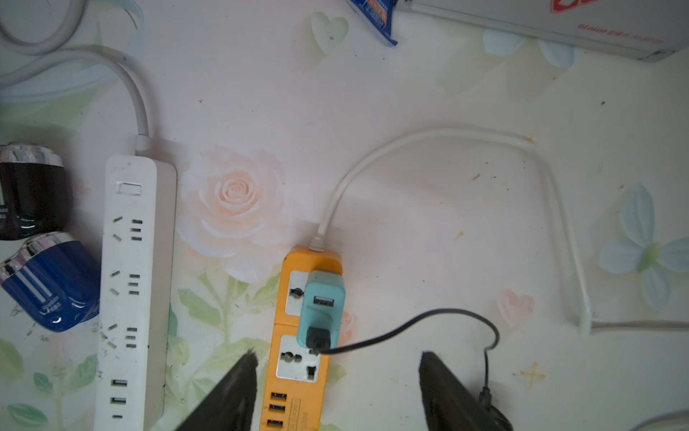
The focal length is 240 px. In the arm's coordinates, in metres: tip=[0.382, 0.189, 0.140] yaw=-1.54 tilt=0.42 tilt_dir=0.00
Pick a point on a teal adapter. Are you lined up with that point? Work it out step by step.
Teal adapter: pixel (322, 306)
Going straight down, the gripper lands at: (338, 308)
Gap right in the image ≈ -0.010 m
Gap up in the image ≈ 0.001 m
Image right, in the arm's axes = (cos(yaw), sin(yaw)) = (cos(-1.54), sin(-1.54)) = (0.031, -1.000)
Image up, in the arm's axes = (-sin(yaw), cos(yaw)) = (1.000, 0.031)
Move = gap right × image right + gap up × image up = -0.010 × (0.031, -1.000) + 0.001 × (1.000, 0.031) = (0.001, 0.010) m
Goal = tip + move = (0.382, 0.189) + (0.001, 0.010) = (0.383, 0.199) m
Distance to move = √(0.001² + 0.010²) = 0.010 m
Lined up (within 0.02 m)? 0.010 < 0.02, so yes
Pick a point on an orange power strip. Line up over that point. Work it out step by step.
Orange power strip: pixel (278, 329)
Going straight down, the gripper lands at: (338, 308)
Gap right in the image ≈ -0.048 m
Gap up in the image ≈ -0.033 m
Image right, in the arm's axes = (cos(yaw), sin(yaw)) = (cos(-1.54), sin(-1.54)) = (0.031, -1.000)
Image up, in the arm's axes = (-sin(yaw), cos(yaw)) = (1.000, 0.031)
Move = gap right × image right + gap up × image up = -0.048 × (0.031, -1.000) + (-0.033) × (1.000, 0.031) = (-0.034, 0.047) m
Goal = tip + move = (0.382, 0.189) + (-0.034, 0.047) = (0.348, 0.236) m
Distance to move = √((-0.034)² + 0.047²) = 0.058 m
Already lined up (within 0.02 m)? 0.058 ≥ 0.02, so no
